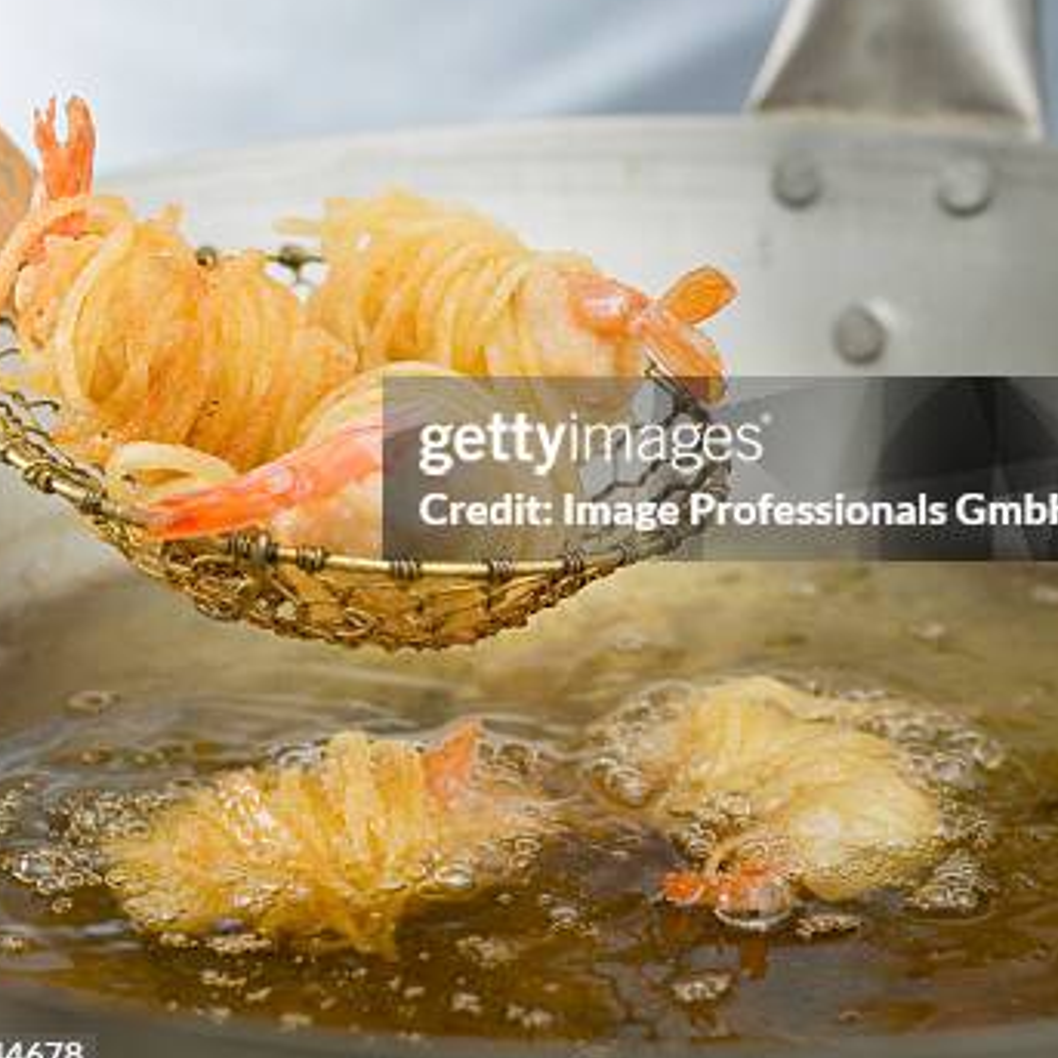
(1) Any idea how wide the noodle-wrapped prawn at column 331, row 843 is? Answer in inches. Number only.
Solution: 1.3
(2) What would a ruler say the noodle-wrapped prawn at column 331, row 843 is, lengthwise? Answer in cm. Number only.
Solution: 7.5
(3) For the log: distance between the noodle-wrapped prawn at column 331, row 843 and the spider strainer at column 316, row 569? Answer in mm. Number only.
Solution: 50
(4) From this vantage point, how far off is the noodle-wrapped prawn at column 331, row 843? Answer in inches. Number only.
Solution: 27.2
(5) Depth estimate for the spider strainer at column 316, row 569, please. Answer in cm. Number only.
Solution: 67.5
